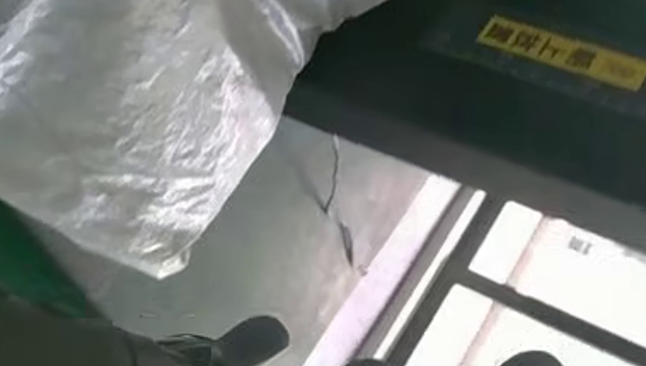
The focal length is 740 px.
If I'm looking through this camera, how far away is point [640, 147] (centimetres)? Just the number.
34.4

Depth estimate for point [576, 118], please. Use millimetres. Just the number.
360

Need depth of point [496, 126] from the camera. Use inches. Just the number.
14.5

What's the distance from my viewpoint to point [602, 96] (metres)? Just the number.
0.363

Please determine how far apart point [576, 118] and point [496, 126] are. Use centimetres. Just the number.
4.0

